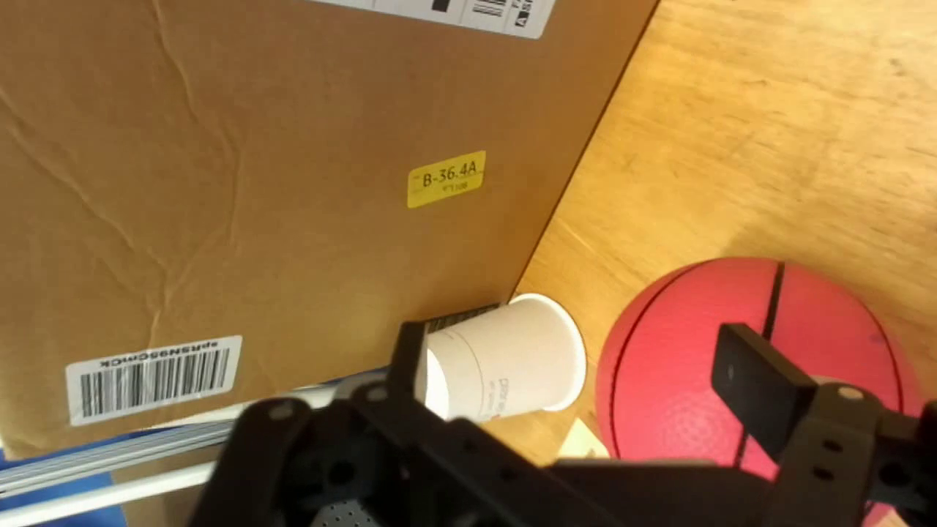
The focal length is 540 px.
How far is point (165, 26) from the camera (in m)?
0.171
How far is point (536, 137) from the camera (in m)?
0.310
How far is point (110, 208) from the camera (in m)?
0.201
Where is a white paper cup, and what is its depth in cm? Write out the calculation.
Position in the image: (512, 359)
Edges: (495, 309), (511, 417)
Size in pixels = √((511 - 495)² + (417 - 309)²) = 109 px
True size ≈ 7.2 cm
Depth = focal length · true size / size in pixels = 540 · 7.2 / 109 = 35.7 cm
